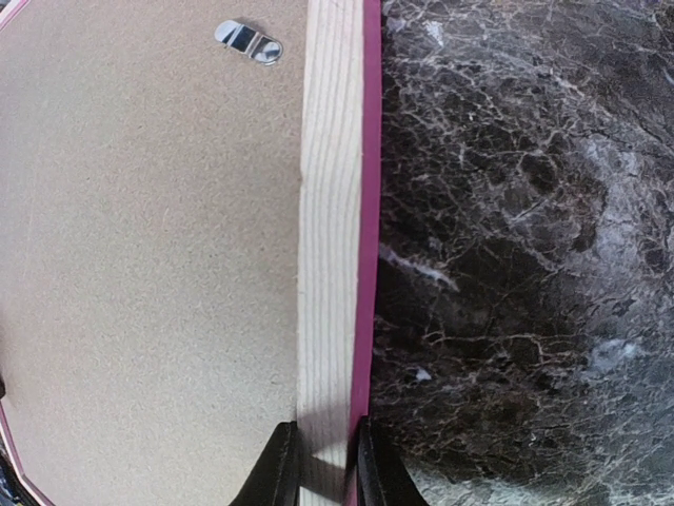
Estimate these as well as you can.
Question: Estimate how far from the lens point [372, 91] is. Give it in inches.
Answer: about 3.3 in

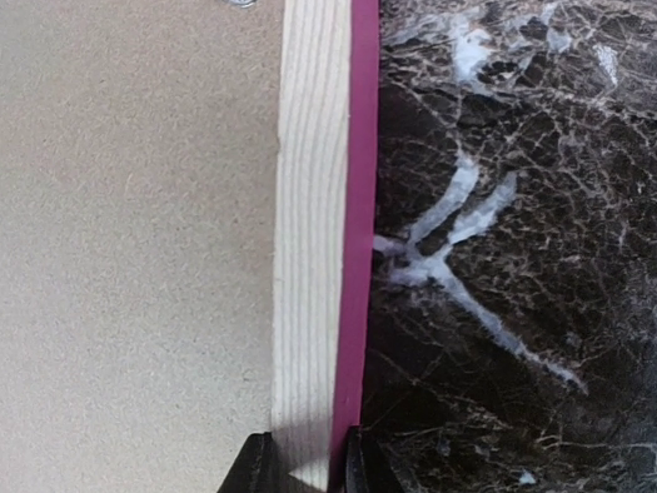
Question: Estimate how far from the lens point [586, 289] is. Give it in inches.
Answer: about 3.1 in

